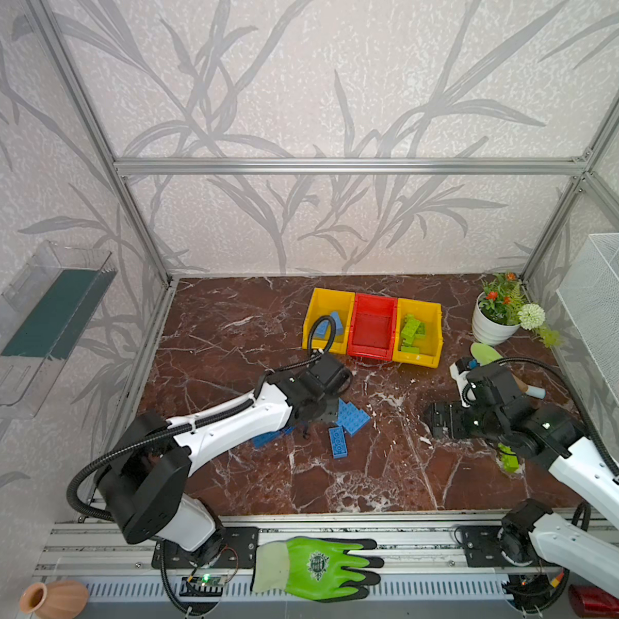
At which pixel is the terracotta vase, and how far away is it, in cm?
(51, 599), 61.4 cm
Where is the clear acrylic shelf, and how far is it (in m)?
(1, 369), 0.648 m
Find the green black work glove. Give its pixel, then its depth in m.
(324, 570), 0.710 m
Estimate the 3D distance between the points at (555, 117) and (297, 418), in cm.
90.2
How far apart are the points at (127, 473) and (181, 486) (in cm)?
7.4
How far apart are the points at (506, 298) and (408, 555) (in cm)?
63.2
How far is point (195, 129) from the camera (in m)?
0.906
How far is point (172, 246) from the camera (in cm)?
117.4
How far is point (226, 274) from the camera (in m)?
1.256
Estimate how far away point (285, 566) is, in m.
0.721
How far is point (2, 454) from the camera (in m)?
0.667
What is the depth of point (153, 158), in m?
0.955
